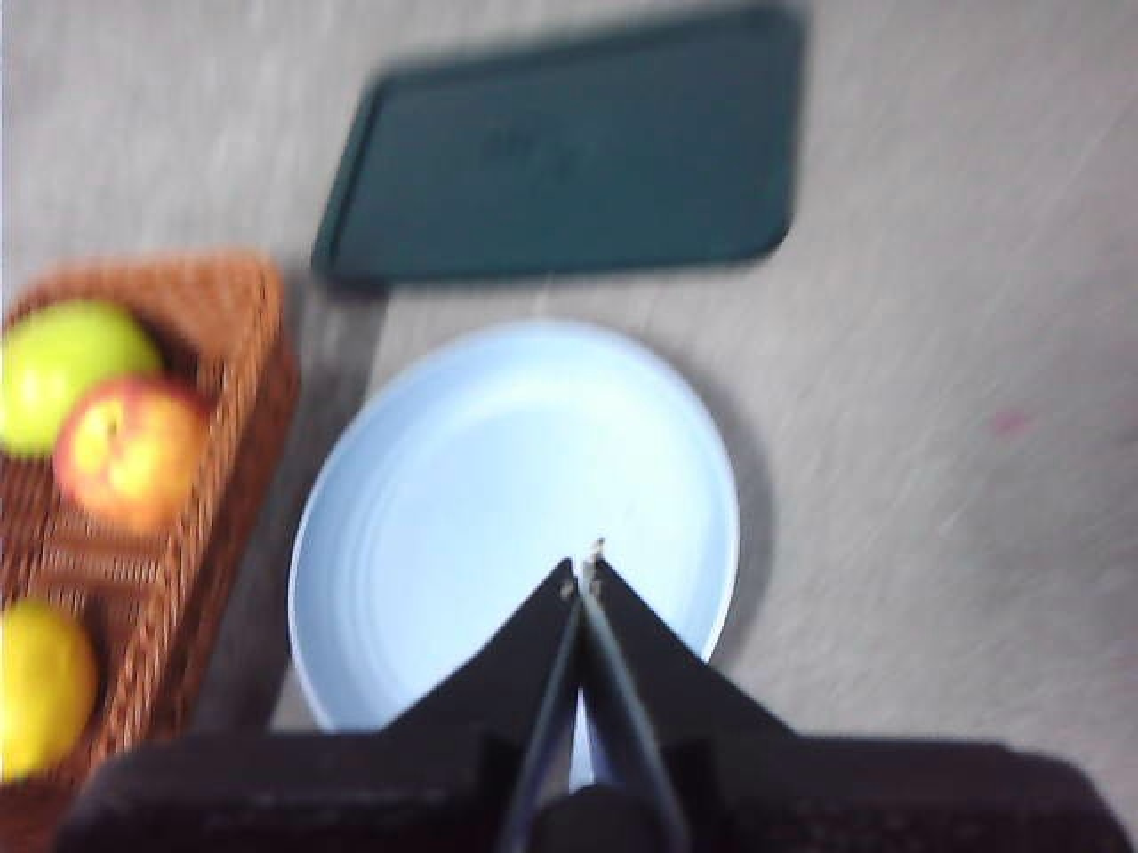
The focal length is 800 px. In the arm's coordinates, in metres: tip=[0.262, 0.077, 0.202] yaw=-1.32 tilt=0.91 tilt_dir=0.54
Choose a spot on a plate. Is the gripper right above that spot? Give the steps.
Plate: at (464, 462)
Where the gripper would land: (773, 750)
Error right in the image: about -0.131 m
Error up in the image: about 0.132 m
Image right, in the arm's axes = (cos(yaw), sin(yaw)) = (cos(-1.32), sin(-1.32)) = (0.248, -0.969)
Image up, in the arm's axes = (-sin(yaw), cos(yaw)) = (0.969, 0.248)
Move = error right * image right + error up * image up = -0.131 * (0.248, -0.969) + 0.132 * (0.969, 0.248) = (0.095, 0.160) m
New position = tip + move = (0.262, 0.077) + (0.095, 0.160) = (0.357, 0.237) m
Length of the move = sqrt(0.095^2 + 0.160^2) = 0.186 m
Lined up (within 0.02 m)? 0.186 >= 0.02, so no
